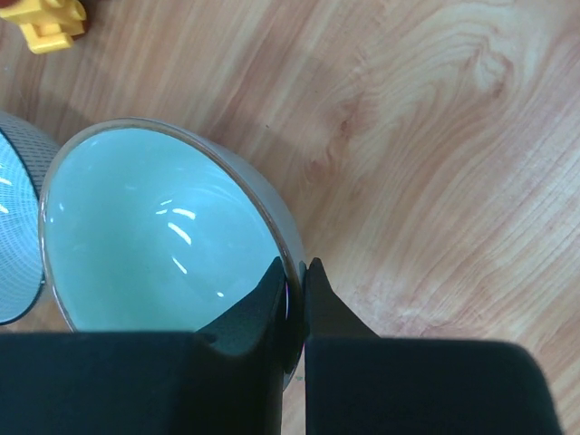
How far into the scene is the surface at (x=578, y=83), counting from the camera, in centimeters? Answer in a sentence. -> The surface at (x=578, y=83) sits 13.7 centimeters from the camera.
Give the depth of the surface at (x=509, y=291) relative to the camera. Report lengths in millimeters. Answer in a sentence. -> The surface at (x=509, y=291) lies at roughly 159 millimeters from the camera.
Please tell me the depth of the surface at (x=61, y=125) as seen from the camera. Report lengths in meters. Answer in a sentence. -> Along the camera's viewing axis, the surface at (x=61, y=125) is 0.243 meters out.
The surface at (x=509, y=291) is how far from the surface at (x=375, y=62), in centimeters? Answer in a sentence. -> Going straight from the surface at (x=375, y=62) to the surface at (x=509, y=291) covers 11.3 centimeters.
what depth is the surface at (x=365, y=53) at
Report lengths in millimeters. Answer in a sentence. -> The surface at (x=365, y=53) appears at a camera distance of 165 millimeters.
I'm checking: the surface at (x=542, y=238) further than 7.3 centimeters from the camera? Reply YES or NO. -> YES
